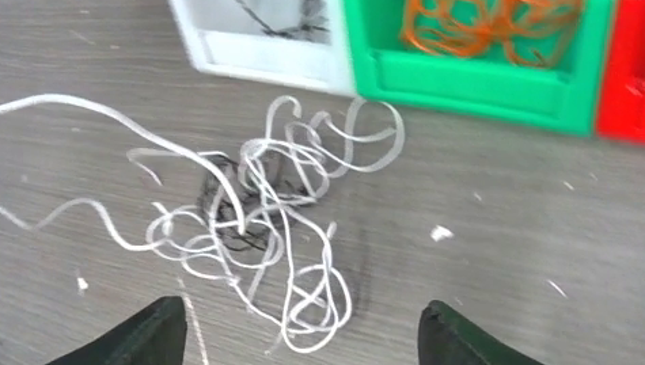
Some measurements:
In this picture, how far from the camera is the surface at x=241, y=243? The camera is 0.378m from the surface at x=241, y=243.
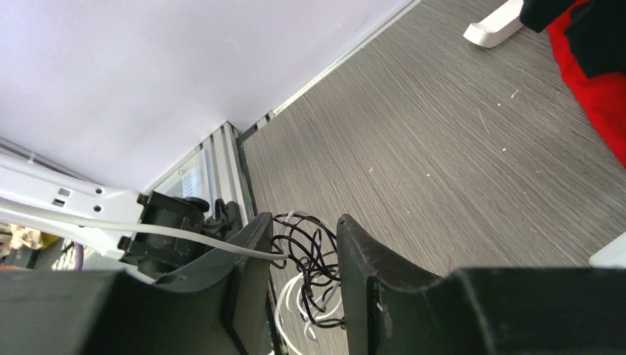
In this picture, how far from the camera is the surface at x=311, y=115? The camera is 0.496m from the surface at x=311, y=115.
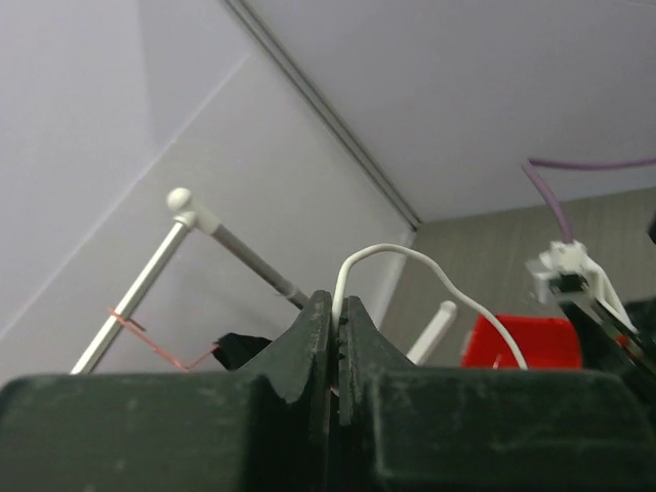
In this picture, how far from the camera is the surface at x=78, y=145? The camera is 0.651m from the surface at x=78, y=145.
